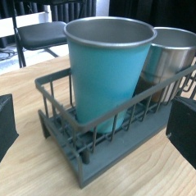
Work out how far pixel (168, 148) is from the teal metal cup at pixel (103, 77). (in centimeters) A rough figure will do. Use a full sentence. distance from pixel (168, 148) to the teal metal cup at pixel (103, 77) is roughly 17 cm
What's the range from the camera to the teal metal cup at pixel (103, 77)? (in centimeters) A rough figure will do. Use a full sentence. From the viewpoint of this photo, the teal metal cup at pixel (103, 77) is 16 cm away.
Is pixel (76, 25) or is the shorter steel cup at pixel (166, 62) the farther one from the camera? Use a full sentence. Of the two, pixel (76, 25) and the shorter steel cup at pixel (166, 62), the farther is the shorter steel cup at pixel (166, 62).
